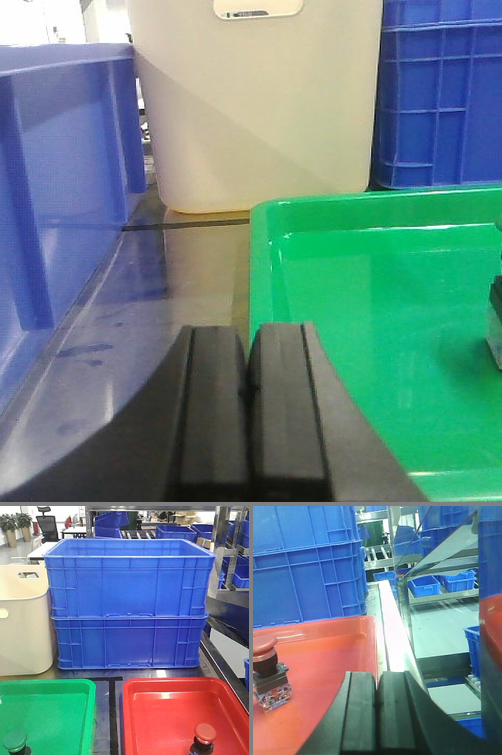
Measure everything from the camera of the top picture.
is the green tray located at (342, 209) closer than 0.3 m to the camera
[A] No [B] Yes
A
Find which of the surface at (483, 211) and the surface at (353, 309) lies farther from the camera.
[A] the surface at (353, 309) [B] the surface at (483, 211)
B
Give the depth of the surface at (171, 209) relative to the camera.
[A] 0.776 m [B] 0.537 m [C] 1.121 m [D] 0.371 m
B
the surface at (85, 188) further than 0.5 m from cam
[A] No [B] Yes
A
Find the real distance, not the image one, between the green tray located at (342, 209) and the surface at (483, 211).
[A] 0.568 m [B] 0.122 m [C] 0.263 m
B
